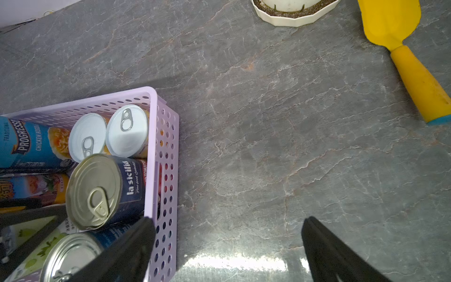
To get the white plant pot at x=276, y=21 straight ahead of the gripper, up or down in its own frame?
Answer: up
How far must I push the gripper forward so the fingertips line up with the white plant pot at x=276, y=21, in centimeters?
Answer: 25.5 centimeters
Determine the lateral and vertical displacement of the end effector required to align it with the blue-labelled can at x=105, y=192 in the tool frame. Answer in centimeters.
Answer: left by 12.8 centimeters, then down by 3.4 centimeters
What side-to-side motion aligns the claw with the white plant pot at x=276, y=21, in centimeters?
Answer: right by 8.1 centimeters
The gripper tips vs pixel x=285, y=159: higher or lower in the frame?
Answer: lower
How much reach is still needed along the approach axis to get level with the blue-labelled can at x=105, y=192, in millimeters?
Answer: 61 millimeters
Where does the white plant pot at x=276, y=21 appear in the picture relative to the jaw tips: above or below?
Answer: above
